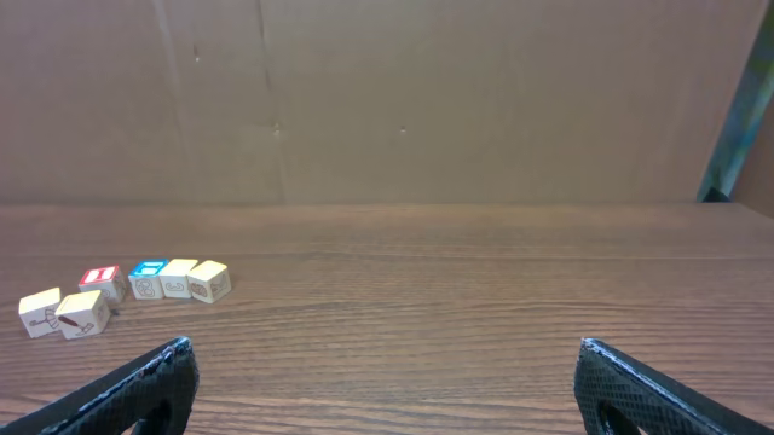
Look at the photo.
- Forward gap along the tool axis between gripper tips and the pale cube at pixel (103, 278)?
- 263 millimetres
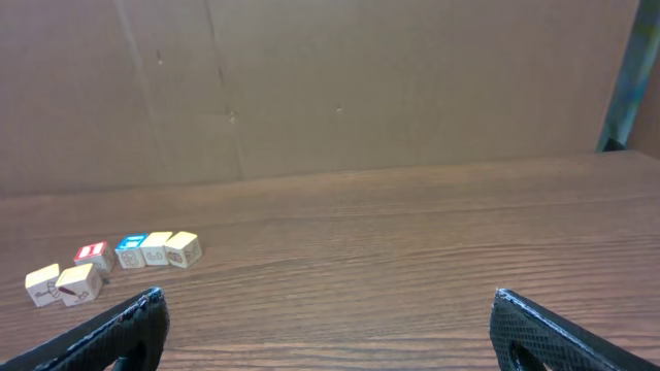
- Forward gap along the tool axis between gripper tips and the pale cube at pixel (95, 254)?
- 257 millimetres
